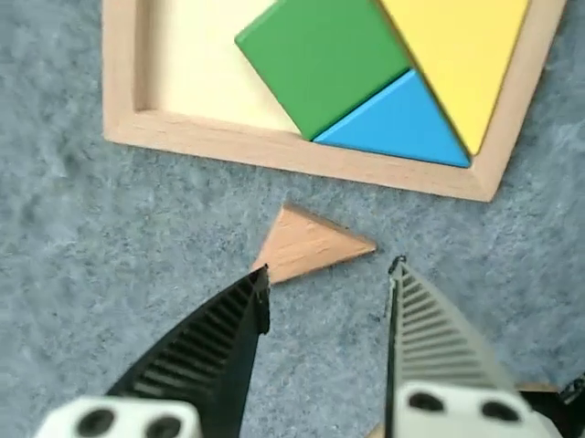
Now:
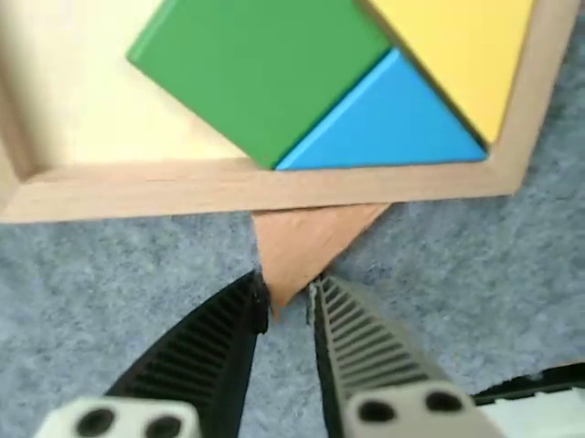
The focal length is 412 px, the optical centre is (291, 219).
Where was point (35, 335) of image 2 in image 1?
[90, 248]
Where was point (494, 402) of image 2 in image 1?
hidden
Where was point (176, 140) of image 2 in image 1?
[246, 104]
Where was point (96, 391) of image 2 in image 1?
[121, 315]
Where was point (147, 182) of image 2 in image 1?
[219, 128]
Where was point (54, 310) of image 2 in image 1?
[113, 229]
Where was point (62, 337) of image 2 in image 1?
[111, 255]
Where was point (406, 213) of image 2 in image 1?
[407, 202]
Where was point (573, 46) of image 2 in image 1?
[548, 90]
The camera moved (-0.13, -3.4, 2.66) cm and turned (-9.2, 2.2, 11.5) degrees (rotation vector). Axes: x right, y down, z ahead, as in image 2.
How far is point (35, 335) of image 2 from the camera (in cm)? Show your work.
Match in image 1: (90, 248)
Lens distortion: small
Without the rotation = (90, 248) rotated by (9.2, -2.2, -11.5) degrees = (75, 224)
Parallax in y = 224 - 335 = -111 px
Pixels from centre = 224 - 219 = 5 px
Depth = (focal length * move down - pixels from centre * move ahead) / parallax = (412 * (-3.4) - 5 * 2.66) / (-111) = (-1400.8 - 13.3) / (-111) = -1414.1 / (-111) = 12.7 cm
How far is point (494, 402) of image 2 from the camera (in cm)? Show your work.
Match in image 1: hidden, so can't triangulate
Depth ~ 15.9 cm
